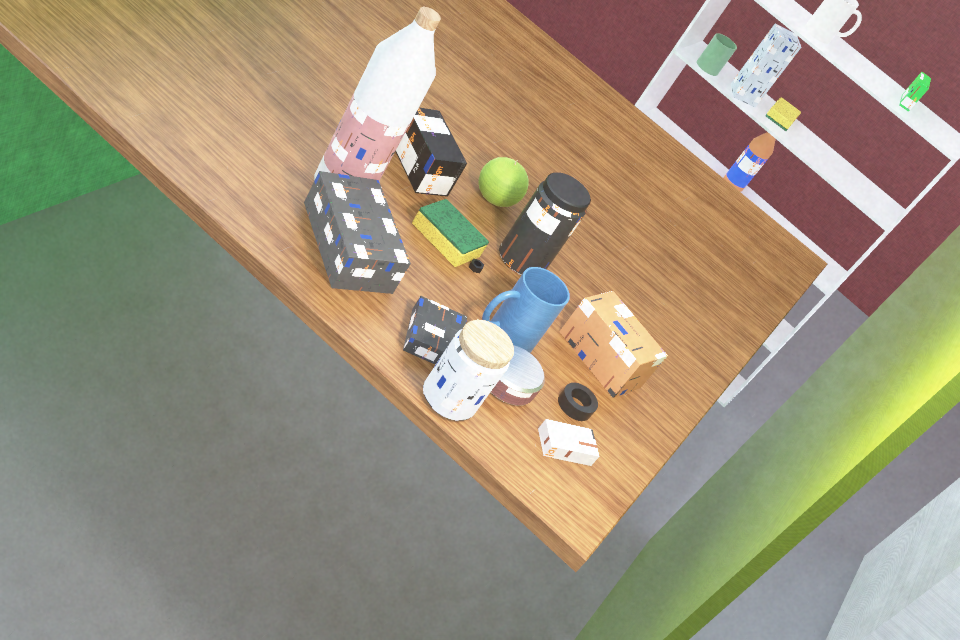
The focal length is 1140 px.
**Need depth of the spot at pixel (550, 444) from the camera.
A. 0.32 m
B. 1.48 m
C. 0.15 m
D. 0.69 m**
B

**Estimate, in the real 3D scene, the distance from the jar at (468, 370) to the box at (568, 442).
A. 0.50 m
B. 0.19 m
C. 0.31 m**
B

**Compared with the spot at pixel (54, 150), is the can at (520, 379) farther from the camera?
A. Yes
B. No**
B

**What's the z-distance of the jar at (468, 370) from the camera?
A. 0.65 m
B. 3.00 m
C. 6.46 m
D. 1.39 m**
D

